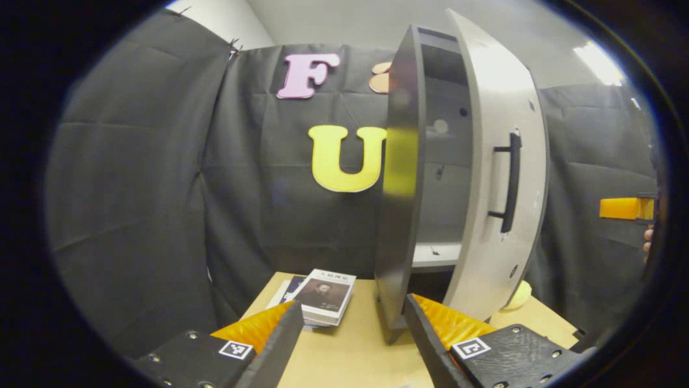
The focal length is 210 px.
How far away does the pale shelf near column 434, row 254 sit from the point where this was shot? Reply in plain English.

The pale shelf near column 434, row 254 sits about 17.2in away.

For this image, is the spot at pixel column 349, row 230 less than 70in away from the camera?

yes

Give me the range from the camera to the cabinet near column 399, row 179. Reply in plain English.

About 19.5in from the camera.

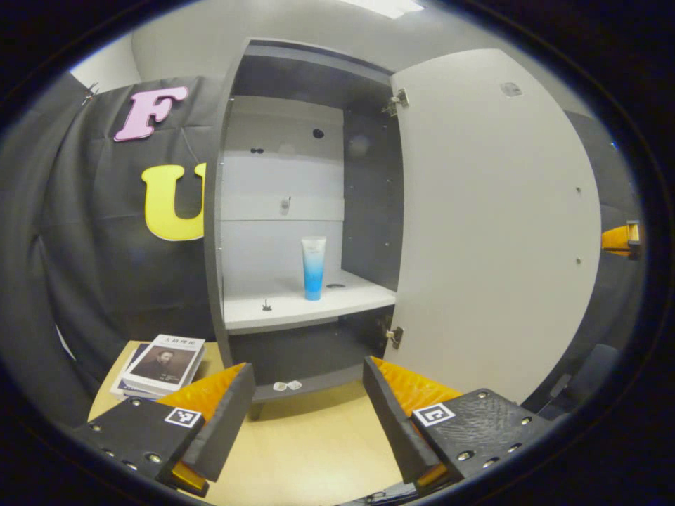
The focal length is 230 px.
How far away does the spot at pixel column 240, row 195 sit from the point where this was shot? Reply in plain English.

The spot at pixel column 240, row 195 sits about 21.9in away.

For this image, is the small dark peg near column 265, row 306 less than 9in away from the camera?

no

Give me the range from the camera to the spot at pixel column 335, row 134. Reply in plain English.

About 26.5in from the camera.

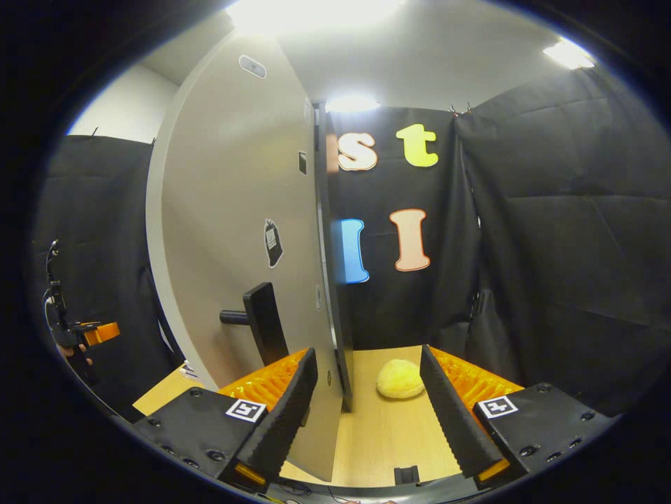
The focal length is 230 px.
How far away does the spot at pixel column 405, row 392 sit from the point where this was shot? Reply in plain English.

The spot at pixel column 405, row 392 sits about 21.5in away.

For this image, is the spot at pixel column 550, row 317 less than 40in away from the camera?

yes

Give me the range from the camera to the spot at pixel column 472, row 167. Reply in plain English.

About 32.2in from the camera.

